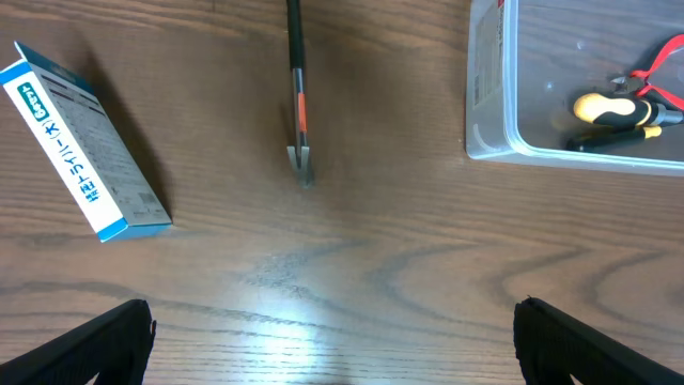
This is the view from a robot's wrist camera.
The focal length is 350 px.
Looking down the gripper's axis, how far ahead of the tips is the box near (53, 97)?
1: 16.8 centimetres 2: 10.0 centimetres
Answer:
1: 16.8 centimetres
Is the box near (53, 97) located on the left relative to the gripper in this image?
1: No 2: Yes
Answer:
2: Yes
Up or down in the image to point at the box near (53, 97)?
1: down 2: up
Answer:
2: up
